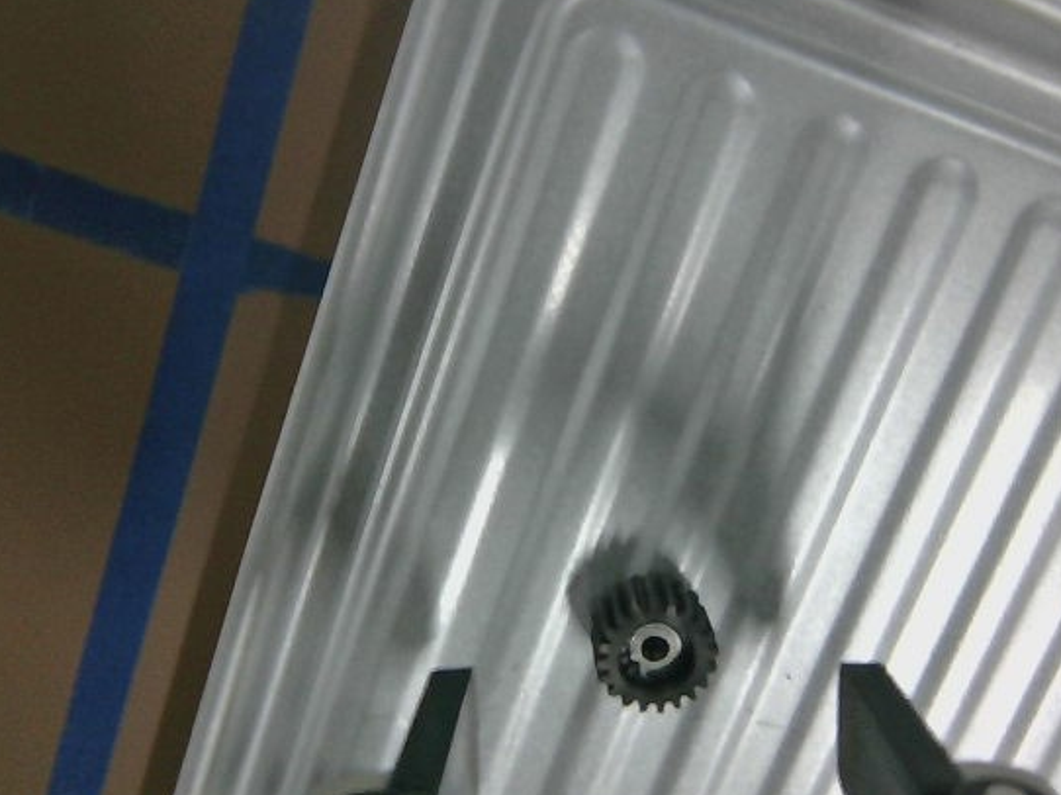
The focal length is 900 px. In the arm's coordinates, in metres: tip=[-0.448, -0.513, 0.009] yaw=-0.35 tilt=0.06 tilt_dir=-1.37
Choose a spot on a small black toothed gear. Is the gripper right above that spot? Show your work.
Small black toothed gear: pixel (654, 647)
Where the gripper would land: (656, 715)
Error right in the picture ≈ 0.000 m
Error up in the picture ≈ 0.012 m
Picture right, in the arm's axes = (cos(yaw), sin(yaw)) = (cos(-0.35), sin(-0.35)) = (0.939, -0.343)
Picture up, in the arm's axes = (-sin(yaw), cos(yaw)) = (0.343, 0.939)
Move = error right × picture right + error up × picture up = 0.000 × (0.939, -0.343) + 0.012 × (0.343, 0.939) = (0.004, 0.011) m
New position = tip + move = (-0.448, -0.513) + (0.004, 0.011) = (-0.444, -0.502) m
Length of the move = √(0.004² + 0.011²) = 0.012 m
Lined up (within 0.02 m)? 0.012 < 0.02, so yes
